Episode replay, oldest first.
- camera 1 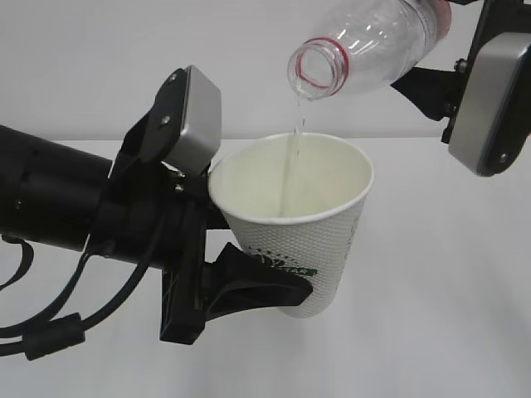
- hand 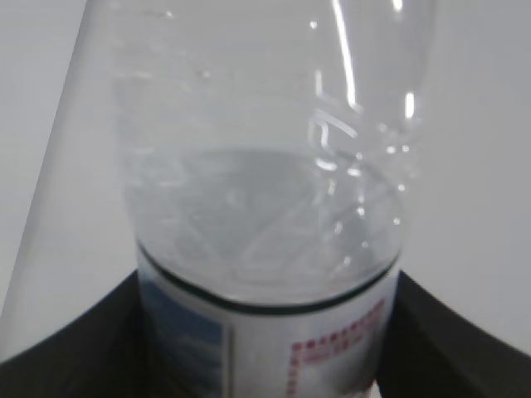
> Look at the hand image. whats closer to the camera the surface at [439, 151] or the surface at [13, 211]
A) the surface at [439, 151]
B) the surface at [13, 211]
A
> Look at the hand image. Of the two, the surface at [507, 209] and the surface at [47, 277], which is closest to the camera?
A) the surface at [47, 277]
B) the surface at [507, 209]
B
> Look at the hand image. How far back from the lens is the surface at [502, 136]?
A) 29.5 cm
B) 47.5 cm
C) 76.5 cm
A
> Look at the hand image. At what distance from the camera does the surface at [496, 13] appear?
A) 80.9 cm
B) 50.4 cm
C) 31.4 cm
C
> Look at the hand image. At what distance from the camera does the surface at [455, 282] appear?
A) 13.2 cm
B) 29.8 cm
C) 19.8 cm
B
